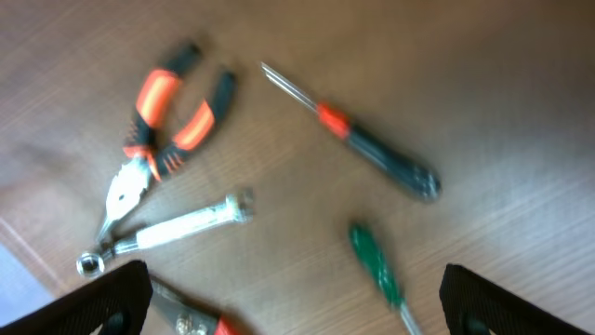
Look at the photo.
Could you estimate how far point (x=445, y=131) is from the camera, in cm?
21.2 centimeters, roughly.

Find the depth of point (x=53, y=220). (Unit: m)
Its depth is about 0.237 meters.

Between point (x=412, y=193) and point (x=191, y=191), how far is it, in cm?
Somewhere around 16.4 centimeters.

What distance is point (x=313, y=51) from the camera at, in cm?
20.7 centimeters or so.

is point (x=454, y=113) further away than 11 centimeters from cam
Yes.

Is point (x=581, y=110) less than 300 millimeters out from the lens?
Yes.

